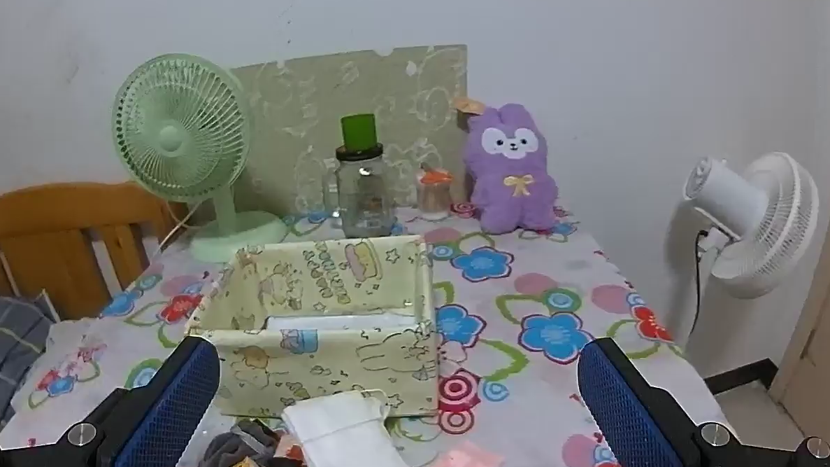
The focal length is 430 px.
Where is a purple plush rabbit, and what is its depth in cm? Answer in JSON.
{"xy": [505, 150], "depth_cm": 64.7}
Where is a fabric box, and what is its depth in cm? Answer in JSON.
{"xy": [368, 283], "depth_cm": 44.0}
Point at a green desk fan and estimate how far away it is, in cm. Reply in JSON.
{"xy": [182, 122], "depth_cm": 50.8}
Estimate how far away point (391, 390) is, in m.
0.314
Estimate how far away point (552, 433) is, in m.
0.296
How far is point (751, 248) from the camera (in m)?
0.572
